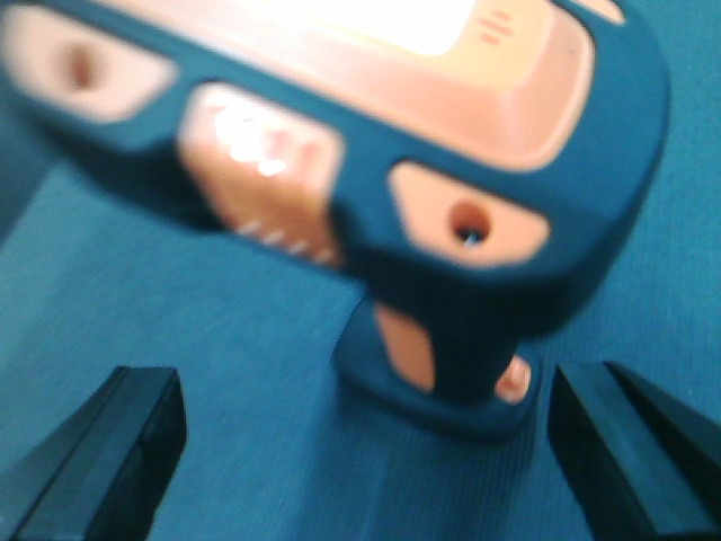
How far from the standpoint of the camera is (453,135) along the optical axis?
8.3cm

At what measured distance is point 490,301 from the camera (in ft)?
0.271

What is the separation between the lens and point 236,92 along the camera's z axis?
0.085 m

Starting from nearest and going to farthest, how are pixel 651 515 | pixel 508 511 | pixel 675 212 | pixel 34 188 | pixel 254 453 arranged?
1. pixel 651 515
2. pixel 508 511
3. pixel 254 453
4. pixel 675 212
5. pixel 34 188

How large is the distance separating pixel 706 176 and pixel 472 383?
163mm

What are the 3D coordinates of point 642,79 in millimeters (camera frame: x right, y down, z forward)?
(43, -26, 86)

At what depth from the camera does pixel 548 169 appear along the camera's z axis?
0.082 m

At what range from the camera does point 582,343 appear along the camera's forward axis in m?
0.226

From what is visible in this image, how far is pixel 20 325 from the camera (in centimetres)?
27.7

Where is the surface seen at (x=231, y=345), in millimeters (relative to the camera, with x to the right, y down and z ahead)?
(-56, 42, 252)

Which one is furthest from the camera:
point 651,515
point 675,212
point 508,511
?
point 675,212

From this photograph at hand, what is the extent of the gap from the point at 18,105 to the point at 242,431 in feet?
0.583

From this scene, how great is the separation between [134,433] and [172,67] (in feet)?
0.184

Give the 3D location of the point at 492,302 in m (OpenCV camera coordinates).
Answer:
(0.020, 0.007, 0.083)

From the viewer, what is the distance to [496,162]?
8.2 centimetres

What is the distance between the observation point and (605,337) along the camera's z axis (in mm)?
225

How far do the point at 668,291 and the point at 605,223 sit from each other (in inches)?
6.98

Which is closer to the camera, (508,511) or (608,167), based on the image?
(608,167)

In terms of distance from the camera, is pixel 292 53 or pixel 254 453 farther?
pixel 254 453

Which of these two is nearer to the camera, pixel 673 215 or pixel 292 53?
pixel 292 53

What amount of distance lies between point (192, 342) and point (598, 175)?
0.700 feet

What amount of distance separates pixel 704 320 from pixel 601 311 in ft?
0.125

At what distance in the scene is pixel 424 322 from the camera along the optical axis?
9.4 cm
